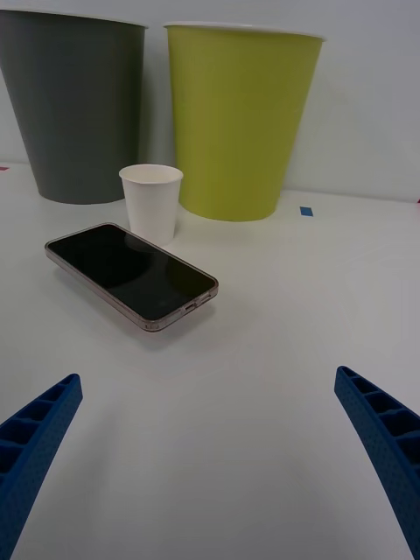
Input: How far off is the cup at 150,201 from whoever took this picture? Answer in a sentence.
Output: The depth of the cup at 150,201 is 14.7 inches.
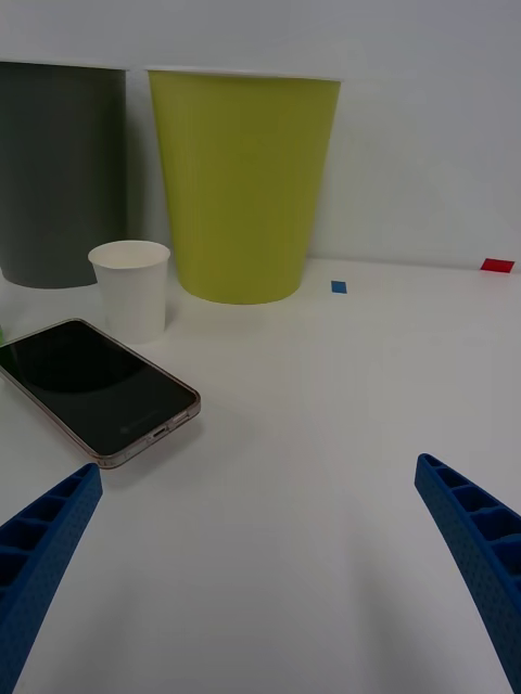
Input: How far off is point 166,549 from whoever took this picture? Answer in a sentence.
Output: The depth of point 166,549 is 9.2 inches.
